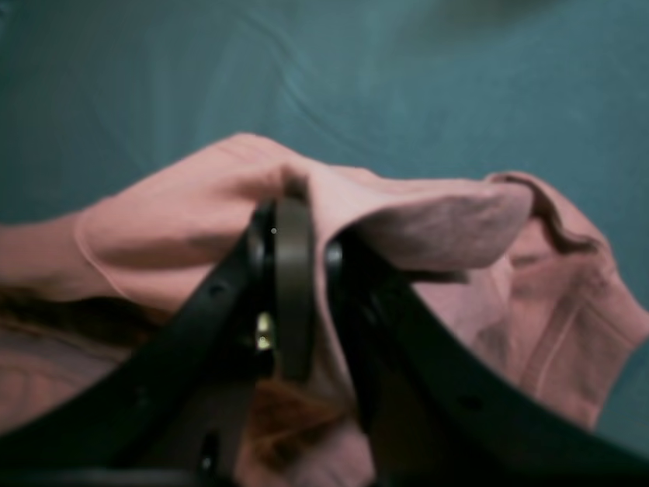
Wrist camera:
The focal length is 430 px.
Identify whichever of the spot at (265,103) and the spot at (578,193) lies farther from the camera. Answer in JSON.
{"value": "spot at (265,103)"}
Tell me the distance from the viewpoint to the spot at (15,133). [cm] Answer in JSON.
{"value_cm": 45.5}
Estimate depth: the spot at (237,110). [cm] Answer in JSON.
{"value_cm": 30.6}
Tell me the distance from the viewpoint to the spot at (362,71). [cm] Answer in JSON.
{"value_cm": 26.6}
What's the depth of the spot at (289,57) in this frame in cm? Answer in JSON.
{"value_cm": 29.6}
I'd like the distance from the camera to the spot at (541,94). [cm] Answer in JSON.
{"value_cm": 21.9}
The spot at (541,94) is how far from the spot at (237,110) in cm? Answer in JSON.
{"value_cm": 19.4}
